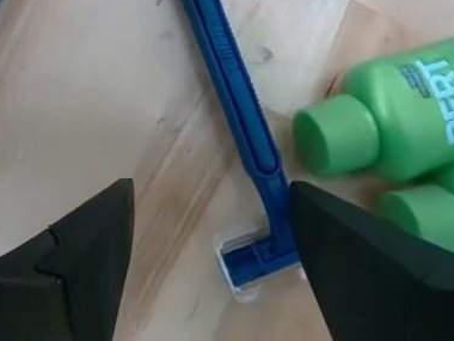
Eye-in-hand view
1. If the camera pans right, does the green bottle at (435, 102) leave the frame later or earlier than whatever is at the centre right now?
later
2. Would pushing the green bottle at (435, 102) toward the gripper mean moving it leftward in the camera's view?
yes
